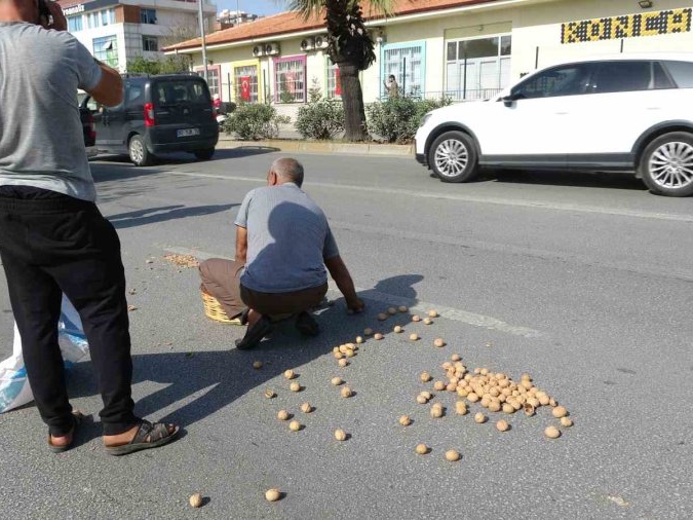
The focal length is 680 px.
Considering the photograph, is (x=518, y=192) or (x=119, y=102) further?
(x=518, y=192)

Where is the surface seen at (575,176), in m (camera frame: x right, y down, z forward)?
(3.51, -1.29, 10.74)

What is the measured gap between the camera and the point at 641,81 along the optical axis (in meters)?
8.83

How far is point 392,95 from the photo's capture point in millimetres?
19728

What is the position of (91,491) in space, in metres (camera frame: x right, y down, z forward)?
(-0.99, 0.90, 2.61)

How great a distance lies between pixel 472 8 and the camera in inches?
810

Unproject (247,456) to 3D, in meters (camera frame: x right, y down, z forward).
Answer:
(-0.42, 0.83, 2.88)

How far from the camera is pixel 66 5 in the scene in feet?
232

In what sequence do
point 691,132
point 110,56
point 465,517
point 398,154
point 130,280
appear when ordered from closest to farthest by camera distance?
point 465,517, point 130,280, point 691,132, point 398,154, point 110,56

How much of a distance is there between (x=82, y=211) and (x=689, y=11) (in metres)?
19.2

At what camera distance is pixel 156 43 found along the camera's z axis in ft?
218

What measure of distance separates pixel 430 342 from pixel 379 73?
21.9m

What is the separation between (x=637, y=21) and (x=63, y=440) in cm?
1950

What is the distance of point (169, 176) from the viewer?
12.4 metres

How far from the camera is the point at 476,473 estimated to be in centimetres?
273

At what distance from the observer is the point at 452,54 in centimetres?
2244

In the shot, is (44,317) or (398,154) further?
(398,154)

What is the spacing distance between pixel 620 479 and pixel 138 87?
536 inches

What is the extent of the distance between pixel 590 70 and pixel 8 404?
8.32 m

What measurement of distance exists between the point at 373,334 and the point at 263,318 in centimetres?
70

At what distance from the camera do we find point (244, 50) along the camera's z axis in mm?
29598

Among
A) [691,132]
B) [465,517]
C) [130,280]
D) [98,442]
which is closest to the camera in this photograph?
[465,517]

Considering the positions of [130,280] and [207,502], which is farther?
[130,280]
